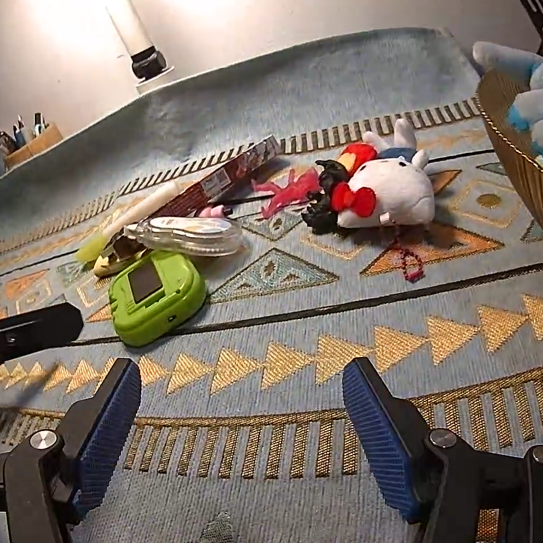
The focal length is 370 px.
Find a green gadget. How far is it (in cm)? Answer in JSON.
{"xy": [156, 294], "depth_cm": 22.0}
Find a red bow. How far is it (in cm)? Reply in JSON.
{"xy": [360, 201], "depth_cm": 19.7}
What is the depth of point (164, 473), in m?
0.151
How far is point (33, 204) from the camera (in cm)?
45.4
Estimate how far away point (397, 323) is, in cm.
16.6
